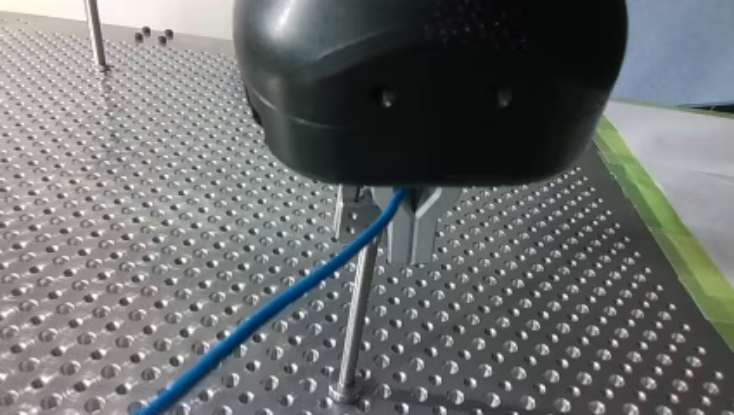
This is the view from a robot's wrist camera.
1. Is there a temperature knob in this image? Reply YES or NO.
NO.
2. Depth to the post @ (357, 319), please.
Approximately 9.6 inches.
